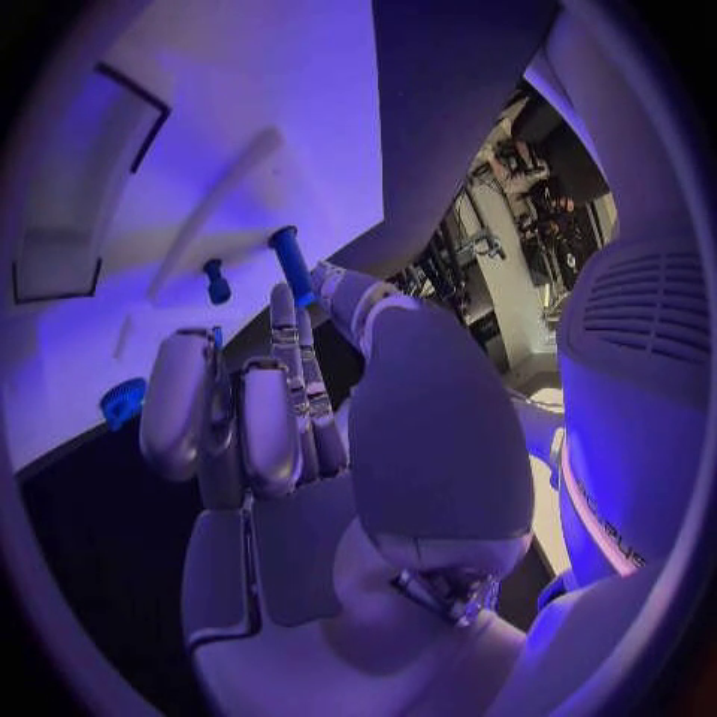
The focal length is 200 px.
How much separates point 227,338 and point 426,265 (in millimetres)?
579

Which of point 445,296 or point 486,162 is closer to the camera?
point 445,296

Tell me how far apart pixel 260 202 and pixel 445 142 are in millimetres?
159

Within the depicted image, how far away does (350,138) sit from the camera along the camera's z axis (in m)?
0.088

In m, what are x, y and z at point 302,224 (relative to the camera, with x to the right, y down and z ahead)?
(-0.038, -0.080, 0.137)

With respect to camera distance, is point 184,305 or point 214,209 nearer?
point 214,209

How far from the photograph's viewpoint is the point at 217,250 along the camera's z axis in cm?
9.7

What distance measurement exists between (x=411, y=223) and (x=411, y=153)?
0.163 metres

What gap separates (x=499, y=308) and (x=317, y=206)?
2.988 metres

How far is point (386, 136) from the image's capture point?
9.9 cm

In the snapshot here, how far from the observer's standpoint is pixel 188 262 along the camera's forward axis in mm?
88

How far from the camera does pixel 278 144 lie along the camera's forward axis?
6.9 centimetres

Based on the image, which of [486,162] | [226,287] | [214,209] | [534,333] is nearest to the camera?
[214,209]

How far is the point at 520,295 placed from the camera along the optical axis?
217.2 centimetres

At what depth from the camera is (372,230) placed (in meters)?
0.234

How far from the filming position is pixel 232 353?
1.074ft

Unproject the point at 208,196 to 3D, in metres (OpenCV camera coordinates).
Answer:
(-0.066, -0.059, 0.066)

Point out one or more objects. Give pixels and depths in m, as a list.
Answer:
- blue peg (292, 265): 0.124 m
